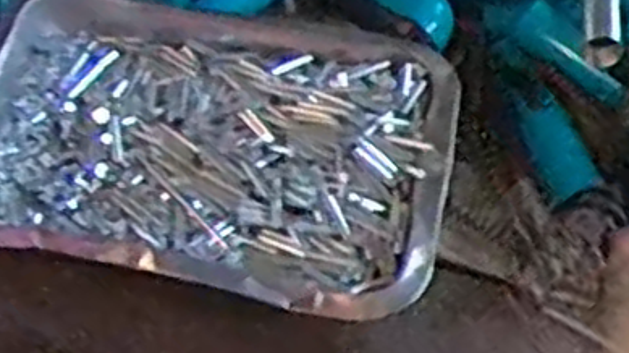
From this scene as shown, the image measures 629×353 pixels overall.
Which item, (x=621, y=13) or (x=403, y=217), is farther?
(x=621, y=13)

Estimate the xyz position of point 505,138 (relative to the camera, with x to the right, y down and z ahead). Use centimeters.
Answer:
(10.6, -2.1, 57.8)

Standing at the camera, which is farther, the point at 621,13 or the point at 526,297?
the point at 621,13

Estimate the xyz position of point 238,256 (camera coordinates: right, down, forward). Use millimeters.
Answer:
(-38, 40, 526)

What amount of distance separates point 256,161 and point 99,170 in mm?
84

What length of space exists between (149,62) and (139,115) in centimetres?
4.1

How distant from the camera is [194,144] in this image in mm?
566

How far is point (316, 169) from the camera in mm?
549

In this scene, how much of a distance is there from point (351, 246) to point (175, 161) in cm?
10.7

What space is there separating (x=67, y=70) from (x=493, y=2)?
255 millimetres

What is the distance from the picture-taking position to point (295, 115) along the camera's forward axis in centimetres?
57.0

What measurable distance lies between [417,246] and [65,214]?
0.18 meters

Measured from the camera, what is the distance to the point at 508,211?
1.821ft

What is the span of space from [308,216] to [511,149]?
0.12m

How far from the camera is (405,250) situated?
0.51 m

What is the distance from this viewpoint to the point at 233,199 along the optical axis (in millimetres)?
545

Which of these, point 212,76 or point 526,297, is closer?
point 526,297

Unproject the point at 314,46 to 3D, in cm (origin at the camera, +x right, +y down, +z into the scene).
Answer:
(0.0, -7.5, 60.7)

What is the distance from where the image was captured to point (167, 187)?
0.55 meters

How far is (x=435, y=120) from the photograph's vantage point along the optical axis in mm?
560

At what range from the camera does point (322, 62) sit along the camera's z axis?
1.964 ft
